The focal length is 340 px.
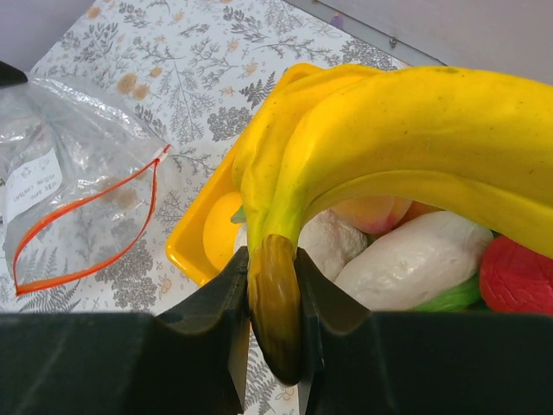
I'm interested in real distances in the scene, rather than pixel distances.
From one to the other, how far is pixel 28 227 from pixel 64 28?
1.743ft

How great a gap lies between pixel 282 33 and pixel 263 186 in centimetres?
41.2

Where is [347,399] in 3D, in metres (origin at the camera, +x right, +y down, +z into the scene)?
(0.011, 0.029, 0.052)

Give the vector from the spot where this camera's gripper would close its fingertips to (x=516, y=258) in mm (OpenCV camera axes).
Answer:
(150, 10, 59)

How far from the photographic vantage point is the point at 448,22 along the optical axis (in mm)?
335

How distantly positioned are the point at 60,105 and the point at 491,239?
474 mm

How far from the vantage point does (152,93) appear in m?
0.51

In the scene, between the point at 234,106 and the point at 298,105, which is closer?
the point at 298,105

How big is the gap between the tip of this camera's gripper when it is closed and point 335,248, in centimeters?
13.1

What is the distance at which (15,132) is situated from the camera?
1.260ft

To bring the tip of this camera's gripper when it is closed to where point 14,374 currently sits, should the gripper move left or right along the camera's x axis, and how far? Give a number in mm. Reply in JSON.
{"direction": "left", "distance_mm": 22}

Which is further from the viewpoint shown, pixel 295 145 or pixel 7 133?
pixel 7 133

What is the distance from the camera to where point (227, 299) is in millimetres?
88

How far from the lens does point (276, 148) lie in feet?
0.42

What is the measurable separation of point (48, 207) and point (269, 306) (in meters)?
0.34

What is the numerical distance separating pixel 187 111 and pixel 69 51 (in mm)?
337

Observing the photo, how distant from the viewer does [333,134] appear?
117 millimetres

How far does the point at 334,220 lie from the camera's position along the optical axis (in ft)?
0.90

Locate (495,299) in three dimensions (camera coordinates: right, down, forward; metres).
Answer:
(0.141, 0.057, 0.216)

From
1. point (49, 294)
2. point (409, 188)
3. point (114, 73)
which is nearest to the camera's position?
point (409, 188)

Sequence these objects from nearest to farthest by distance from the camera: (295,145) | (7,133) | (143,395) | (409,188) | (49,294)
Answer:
(143,395), (295,145), (409,188), (7,133), (49,294)

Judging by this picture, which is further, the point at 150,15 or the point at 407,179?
the point at 150,15

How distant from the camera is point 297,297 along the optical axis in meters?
0.10

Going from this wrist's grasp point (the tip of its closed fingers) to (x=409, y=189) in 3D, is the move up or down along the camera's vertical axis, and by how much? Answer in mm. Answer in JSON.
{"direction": "up", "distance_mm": 28}

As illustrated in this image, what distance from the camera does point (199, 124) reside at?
0.46 metres

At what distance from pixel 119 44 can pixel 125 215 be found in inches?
12.80

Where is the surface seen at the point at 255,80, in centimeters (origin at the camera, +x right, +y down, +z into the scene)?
(-2.9, -17.4, 45.2)
